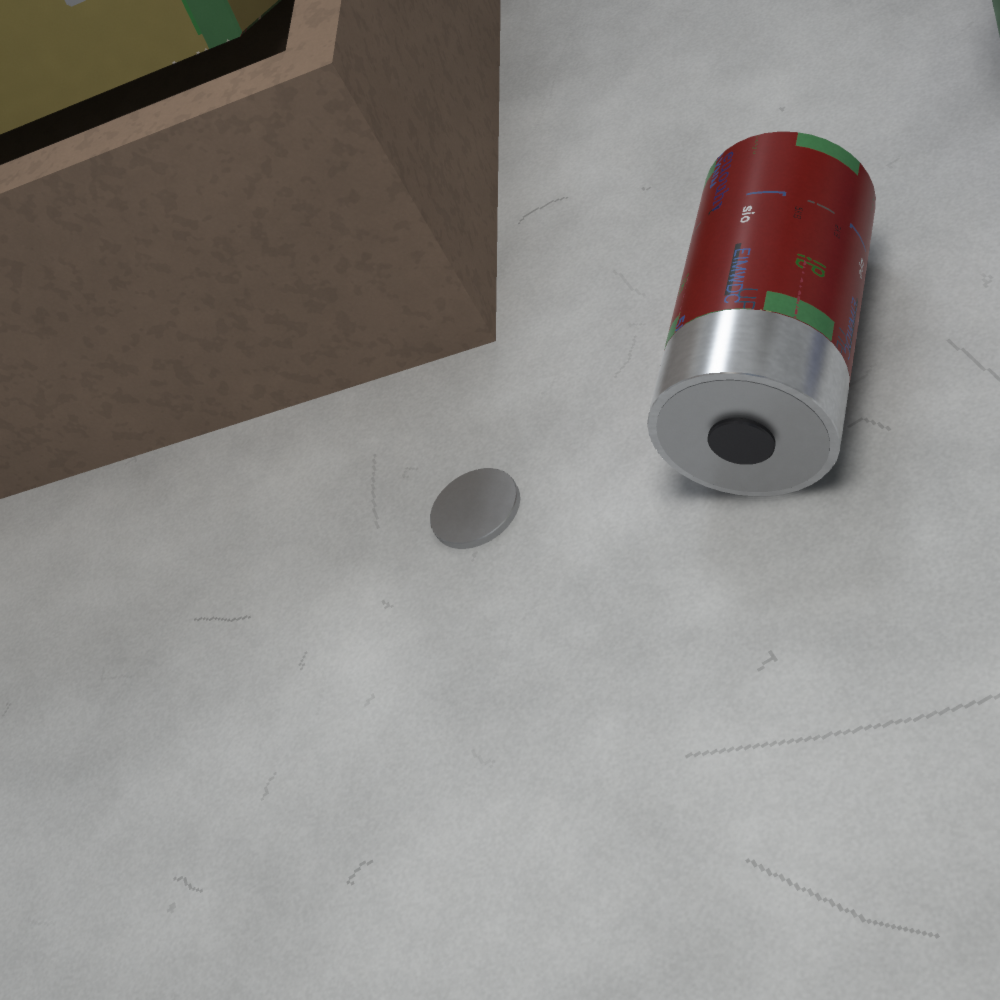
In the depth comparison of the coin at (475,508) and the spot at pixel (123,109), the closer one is the coin at (475,508).
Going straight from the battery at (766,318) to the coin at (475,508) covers 7.3 centimeters.
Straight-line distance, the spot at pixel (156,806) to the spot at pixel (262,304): 10.7 centimeters.
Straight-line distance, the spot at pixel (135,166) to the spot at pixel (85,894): 13.9 centimeters.
